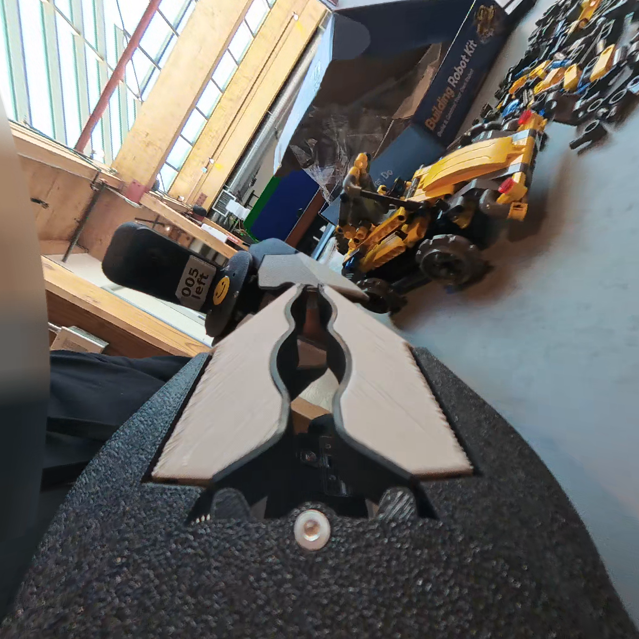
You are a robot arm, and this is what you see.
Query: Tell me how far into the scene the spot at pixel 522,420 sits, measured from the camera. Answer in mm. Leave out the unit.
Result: 132
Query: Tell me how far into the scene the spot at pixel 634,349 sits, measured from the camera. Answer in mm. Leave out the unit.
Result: 112
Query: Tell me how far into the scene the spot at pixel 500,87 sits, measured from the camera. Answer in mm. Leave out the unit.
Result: 344
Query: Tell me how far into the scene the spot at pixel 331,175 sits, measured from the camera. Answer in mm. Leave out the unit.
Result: 611
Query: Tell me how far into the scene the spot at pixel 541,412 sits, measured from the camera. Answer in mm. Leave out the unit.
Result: 127
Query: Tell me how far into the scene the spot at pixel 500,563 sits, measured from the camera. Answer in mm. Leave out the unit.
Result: 48
